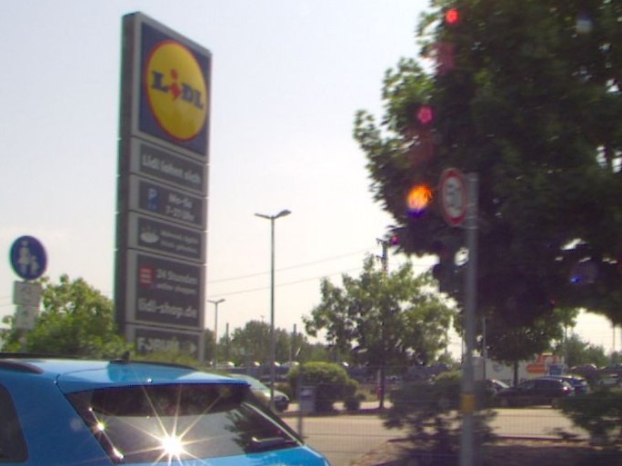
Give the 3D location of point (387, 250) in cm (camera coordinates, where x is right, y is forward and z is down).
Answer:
(115, 1343, 26)

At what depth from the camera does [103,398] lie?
3.59 metres

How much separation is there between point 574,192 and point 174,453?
804 centimetres

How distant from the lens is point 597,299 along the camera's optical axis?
34.5ft

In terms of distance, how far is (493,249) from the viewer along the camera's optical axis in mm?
11508

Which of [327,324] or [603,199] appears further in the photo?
[327,324]

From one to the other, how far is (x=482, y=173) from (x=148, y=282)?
23.8 feet

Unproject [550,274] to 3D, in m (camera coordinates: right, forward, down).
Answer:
(3.15, 11.62, 0.53)

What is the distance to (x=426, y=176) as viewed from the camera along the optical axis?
12.3 meters

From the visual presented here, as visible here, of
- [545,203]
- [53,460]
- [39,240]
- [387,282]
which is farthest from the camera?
[387,282]

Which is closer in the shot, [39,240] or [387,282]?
[39,240]

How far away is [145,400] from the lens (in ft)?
11.2

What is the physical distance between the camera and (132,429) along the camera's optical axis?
3.42m

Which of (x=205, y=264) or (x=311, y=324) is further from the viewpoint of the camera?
(x=311, y=324)

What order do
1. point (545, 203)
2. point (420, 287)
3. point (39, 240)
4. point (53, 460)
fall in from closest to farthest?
1. point (53, 460)
2. point (545, 203)
3. point (39, 240)
4. point (420, 287)

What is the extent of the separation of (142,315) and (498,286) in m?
6.44

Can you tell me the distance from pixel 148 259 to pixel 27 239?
383cm

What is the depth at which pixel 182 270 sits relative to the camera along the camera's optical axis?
1692 centimetres

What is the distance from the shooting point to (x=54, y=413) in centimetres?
367

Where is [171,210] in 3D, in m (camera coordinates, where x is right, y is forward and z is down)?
(-2.56, 16.78, -0.36)

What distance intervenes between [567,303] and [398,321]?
20477mm

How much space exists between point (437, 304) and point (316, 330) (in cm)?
495

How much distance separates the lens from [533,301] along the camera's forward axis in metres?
12.8
